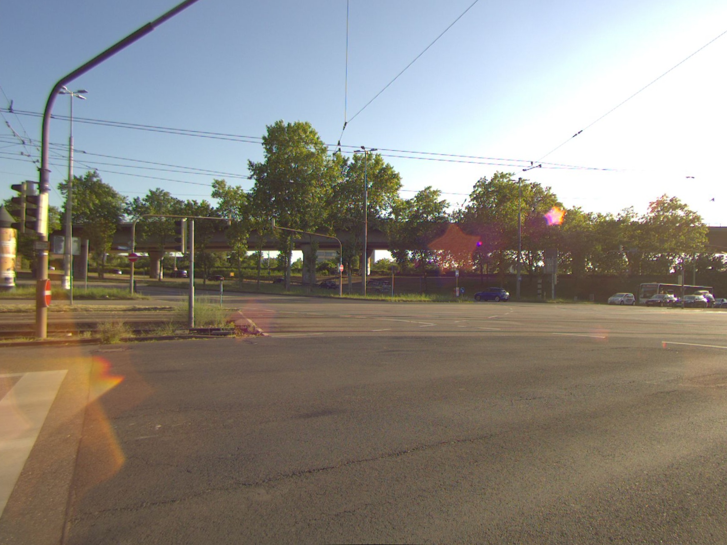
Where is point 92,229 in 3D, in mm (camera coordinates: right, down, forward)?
(-40191, -6213, 67810)

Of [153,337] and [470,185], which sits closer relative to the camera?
[153,337]

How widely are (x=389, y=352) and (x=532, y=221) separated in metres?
59.5

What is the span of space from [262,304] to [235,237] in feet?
94.7

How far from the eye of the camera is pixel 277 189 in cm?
4378

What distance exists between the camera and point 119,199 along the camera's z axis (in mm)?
75533

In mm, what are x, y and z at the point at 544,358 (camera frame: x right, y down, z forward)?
(3554, 1609, 8653)

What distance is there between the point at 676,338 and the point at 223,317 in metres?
13.8

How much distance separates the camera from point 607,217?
67.4 m

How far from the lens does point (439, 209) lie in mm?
72551

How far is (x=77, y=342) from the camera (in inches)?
374

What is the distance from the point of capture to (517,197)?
66439 mm

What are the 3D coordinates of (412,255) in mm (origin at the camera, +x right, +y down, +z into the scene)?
(8074, -2599, 72855)

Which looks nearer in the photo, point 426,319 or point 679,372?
point 679,372

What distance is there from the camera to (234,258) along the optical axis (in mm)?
52158

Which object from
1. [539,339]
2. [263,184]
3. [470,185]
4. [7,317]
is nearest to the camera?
[539,339]

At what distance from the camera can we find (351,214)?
2167 inches

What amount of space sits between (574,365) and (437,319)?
9.29 m

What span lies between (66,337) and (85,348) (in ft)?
5.44

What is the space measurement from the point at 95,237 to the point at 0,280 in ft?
145

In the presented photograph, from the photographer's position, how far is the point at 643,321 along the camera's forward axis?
59.3 feet

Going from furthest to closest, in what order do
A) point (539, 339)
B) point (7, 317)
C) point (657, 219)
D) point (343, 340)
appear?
point (657, 219)
point (7, 317)
point (539, 339)
point (343, 340)
